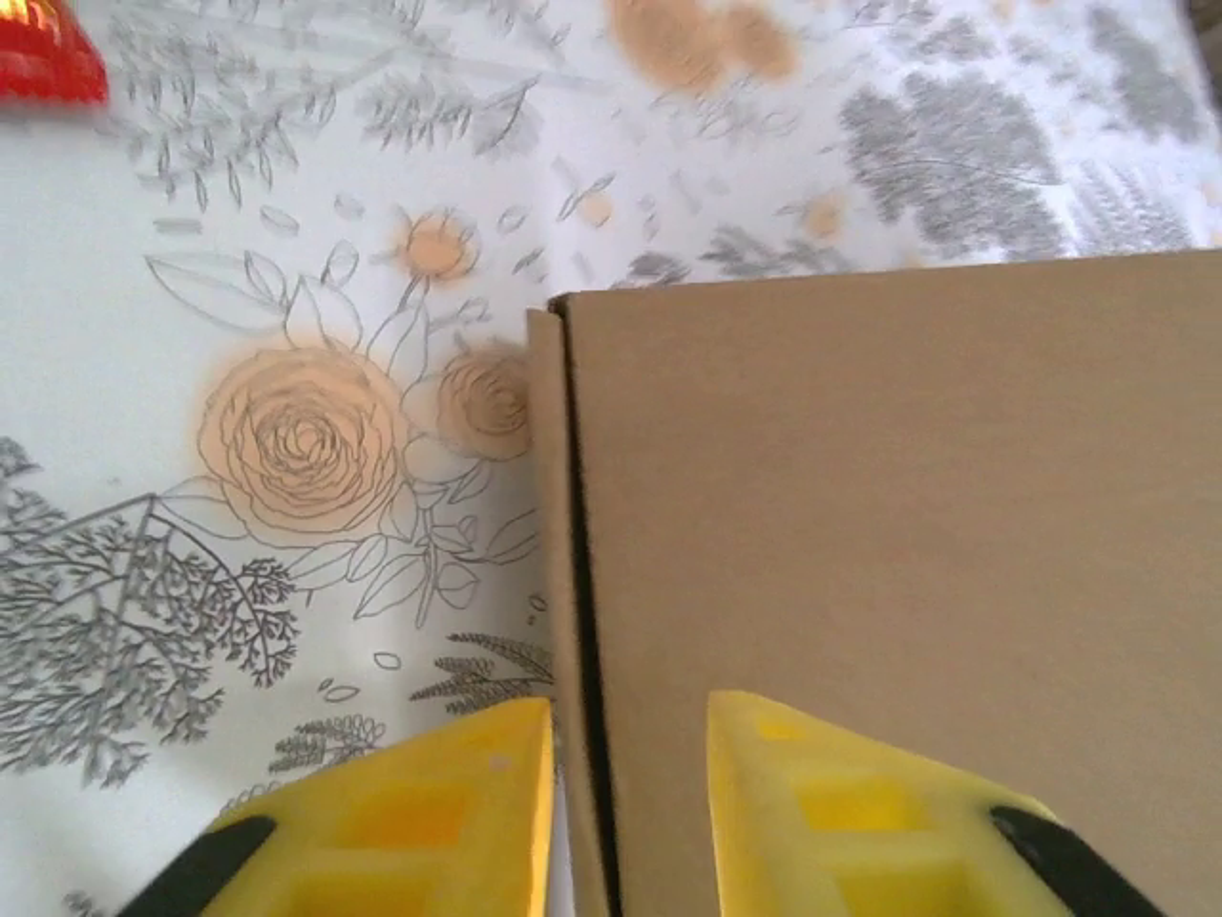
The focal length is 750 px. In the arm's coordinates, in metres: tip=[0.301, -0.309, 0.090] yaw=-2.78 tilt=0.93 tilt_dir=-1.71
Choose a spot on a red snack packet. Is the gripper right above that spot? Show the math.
Red snack packet: pixel (48, 58)
Where the gripper would land: (447, 726)
Offset right in the picture ≈ -0.085 m
Offset up in the picture ≈ 0.111 m
Picture right, in the arm's axes = (cos(yaw), sin(yaw)) = (cos(-2.78), sin(-2.78)) = (-0.935, -0.354)
Picture up, in the arm's axes = (-sin(yaw), cos(yaw)) = (0.354, -0.935)
Move = offset right * picture right + offset up * picture up = -0.085 * (-0.935, -0.354) + 0.111 * (0.354, -0.935) = (0.119, -0.074) m
Target = tip + move = (0.301, -0.309) + (0.119, -0.074) = (0.420, -0.383) m
Distance to move = sqrt(0.119^2 + (-0.074)^2) = 0.140 m
Lined up (within 0.02 m)? 0.140 >= 0.02, so no
